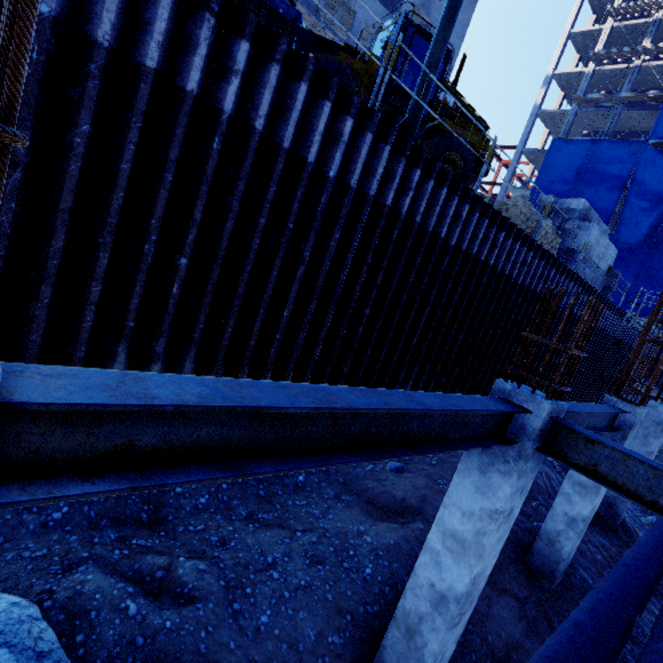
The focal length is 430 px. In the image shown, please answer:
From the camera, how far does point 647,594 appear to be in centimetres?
734

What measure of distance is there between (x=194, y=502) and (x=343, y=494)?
2.93 metres

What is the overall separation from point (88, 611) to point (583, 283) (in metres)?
17.8

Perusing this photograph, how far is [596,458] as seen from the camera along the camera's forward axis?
414 cm

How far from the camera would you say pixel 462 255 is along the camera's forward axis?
1029cm

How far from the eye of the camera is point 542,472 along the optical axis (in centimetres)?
1184

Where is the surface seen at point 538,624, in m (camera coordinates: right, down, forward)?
(3.83, 5.44, 7.73)

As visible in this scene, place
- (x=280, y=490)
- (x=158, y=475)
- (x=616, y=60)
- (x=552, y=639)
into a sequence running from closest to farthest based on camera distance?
(x=158, y=475) → (x=552, y=639) → (x=280, y=490) → (x=616, y=60)

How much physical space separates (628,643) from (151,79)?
12.3 metres

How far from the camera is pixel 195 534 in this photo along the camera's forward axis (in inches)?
226

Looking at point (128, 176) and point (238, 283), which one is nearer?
point (128, 176)

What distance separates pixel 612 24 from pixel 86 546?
2253 inches

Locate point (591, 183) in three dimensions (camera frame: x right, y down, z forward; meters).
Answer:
(23.65, -13.36, 39.37)

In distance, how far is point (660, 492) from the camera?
3.77m

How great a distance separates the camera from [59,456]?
156cm

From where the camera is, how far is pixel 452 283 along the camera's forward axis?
10669 mm

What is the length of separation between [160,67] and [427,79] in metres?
5.21

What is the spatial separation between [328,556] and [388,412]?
444 cm

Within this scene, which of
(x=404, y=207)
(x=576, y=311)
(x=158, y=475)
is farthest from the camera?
(x=576, y=311)

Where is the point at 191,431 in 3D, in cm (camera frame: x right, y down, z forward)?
(-63, 45, 191)

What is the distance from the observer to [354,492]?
8201 mm

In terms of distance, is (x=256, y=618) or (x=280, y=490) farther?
(x=280, y=490)

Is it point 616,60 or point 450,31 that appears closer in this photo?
point 450,31
